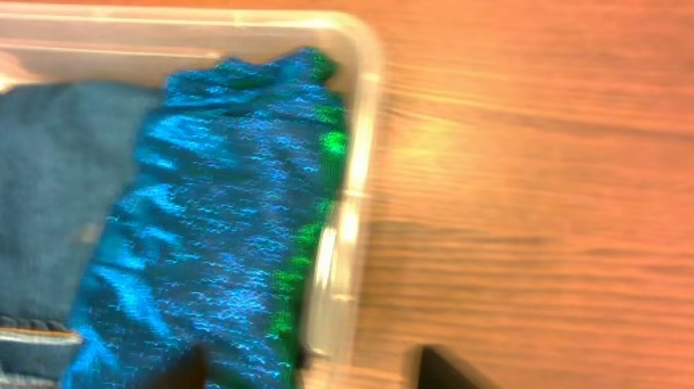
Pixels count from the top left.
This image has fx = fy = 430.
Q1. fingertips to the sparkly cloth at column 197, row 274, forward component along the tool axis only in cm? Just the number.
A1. 14

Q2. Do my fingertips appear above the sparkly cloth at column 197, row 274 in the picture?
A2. no

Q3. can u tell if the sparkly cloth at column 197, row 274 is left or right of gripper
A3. left

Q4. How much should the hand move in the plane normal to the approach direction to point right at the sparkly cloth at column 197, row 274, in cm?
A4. 6 left / 7 down

